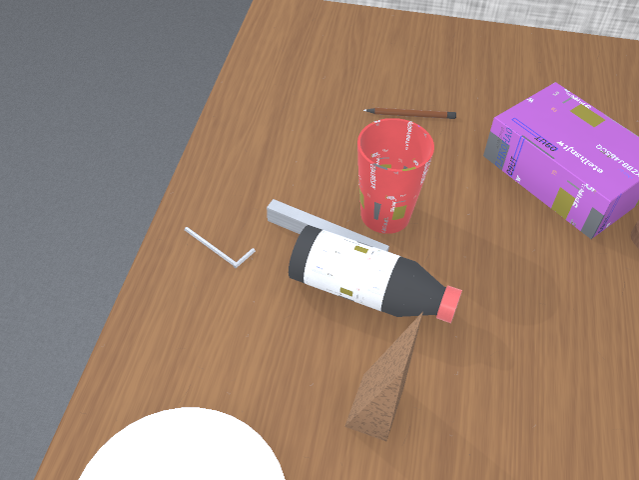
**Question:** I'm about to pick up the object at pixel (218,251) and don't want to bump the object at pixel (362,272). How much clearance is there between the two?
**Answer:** About 46 mm

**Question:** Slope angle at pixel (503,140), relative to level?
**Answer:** About 90°

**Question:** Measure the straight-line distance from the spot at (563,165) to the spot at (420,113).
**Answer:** About 182 mm

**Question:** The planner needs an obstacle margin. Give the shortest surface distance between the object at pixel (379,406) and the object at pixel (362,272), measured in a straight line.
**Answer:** About 53 mm

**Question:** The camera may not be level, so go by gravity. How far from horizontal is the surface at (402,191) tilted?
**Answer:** About 84°

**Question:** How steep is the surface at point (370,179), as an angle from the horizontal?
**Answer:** About 85°

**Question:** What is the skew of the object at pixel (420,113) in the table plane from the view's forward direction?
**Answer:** About 88°

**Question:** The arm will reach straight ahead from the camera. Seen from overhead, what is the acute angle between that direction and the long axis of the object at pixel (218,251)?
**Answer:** About 52°

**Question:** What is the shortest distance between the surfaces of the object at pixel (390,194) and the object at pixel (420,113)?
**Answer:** About 122 mm

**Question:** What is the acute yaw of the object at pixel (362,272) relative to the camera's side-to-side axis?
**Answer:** About 23°

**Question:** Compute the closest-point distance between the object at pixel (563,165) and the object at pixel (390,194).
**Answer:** About 109 mm

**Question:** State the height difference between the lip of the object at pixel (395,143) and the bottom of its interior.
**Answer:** About 88 mm

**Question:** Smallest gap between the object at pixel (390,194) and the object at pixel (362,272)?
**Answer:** About 42 mm

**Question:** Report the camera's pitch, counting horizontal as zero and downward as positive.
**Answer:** About 51°

